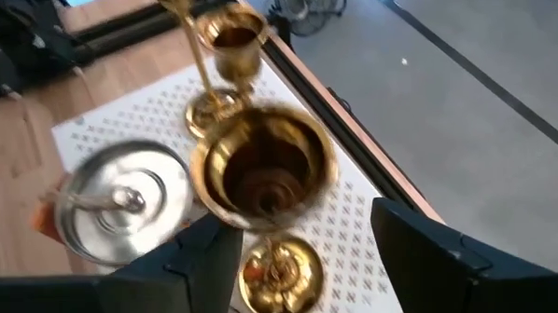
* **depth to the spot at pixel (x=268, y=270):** 8.7 in
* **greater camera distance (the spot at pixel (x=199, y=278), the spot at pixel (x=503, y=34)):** The spot at pixel (x=503, y=34)
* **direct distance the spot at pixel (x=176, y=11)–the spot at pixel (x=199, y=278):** 7.2 in
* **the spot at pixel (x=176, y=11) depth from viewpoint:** 7.7 in
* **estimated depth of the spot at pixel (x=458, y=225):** 48.9 in
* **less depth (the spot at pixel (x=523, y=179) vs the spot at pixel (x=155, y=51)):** The spot at pixel (x=155, y=51)
